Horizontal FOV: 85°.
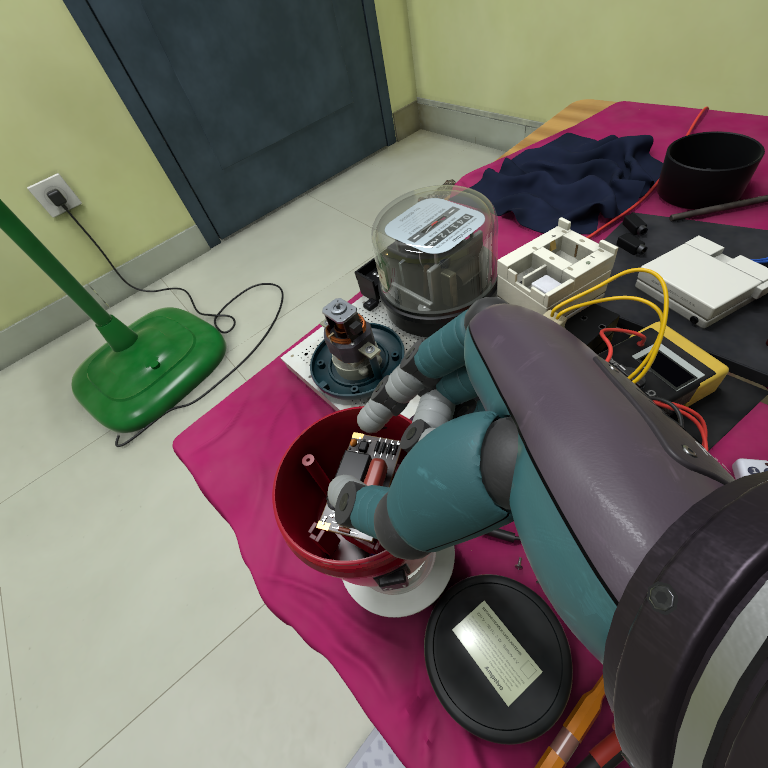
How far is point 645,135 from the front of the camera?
58.6 cm

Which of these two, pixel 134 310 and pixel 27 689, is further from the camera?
pixel 134 310

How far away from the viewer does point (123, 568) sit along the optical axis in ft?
2.557

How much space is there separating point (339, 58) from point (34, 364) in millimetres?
1350

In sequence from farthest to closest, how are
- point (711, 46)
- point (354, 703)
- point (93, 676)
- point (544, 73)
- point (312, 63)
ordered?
point (312, 63) > point (544, 73) > point (711, 46) > point (93, 676) > point (354, 703)

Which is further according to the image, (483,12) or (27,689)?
(483,12)

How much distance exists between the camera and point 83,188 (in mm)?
1145

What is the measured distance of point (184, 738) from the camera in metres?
0.600

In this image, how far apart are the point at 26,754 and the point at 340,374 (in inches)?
30.20

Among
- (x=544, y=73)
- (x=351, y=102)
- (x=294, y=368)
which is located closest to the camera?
(x=294, y=368)

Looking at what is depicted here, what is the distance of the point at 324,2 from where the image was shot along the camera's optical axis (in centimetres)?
126.7

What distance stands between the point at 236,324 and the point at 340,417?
1010 millimetres

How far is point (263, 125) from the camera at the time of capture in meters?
1.342

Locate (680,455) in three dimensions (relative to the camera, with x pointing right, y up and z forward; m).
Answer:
(0.055, -0.013, 0.078)

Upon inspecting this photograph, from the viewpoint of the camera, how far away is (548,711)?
0.832 ft

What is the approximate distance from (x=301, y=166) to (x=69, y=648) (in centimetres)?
147.3

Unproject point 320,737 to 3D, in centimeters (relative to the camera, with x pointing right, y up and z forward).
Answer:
(-8.7, -48.2, 57.1)

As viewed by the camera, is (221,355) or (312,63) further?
(312,63)

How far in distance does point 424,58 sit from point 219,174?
0.853 m

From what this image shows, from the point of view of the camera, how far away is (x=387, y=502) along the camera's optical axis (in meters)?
0.124

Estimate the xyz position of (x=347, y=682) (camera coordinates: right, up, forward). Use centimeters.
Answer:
(-2.6, -21.2, 29.7)

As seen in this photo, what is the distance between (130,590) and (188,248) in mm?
1061

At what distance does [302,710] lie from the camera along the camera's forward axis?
23.37 inches
